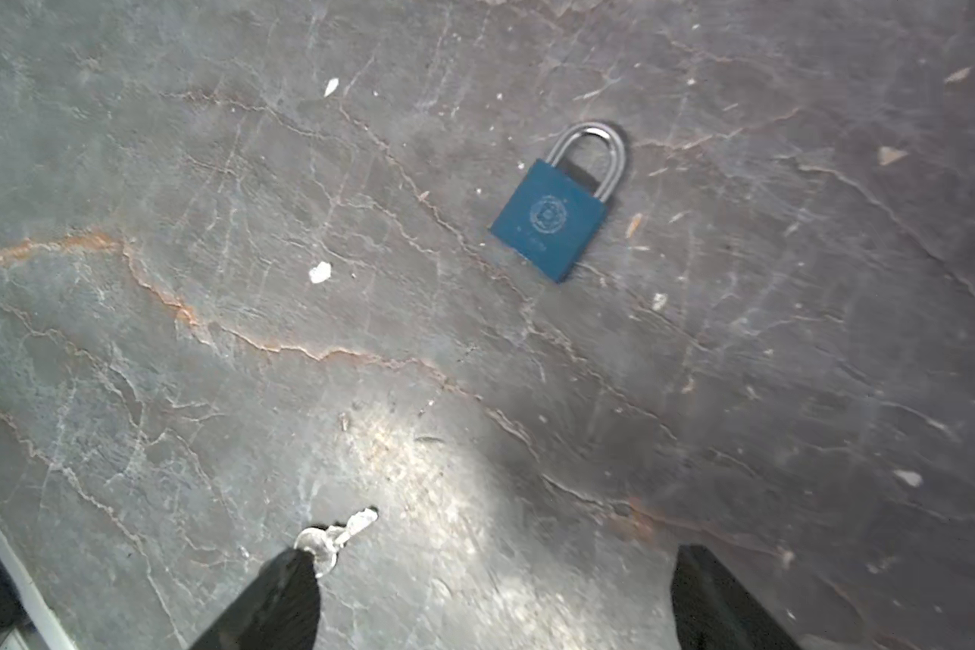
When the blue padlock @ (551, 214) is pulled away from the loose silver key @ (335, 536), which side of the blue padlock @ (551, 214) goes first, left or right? right
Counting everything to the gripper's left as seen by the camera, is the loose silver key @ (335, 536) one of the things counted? yes
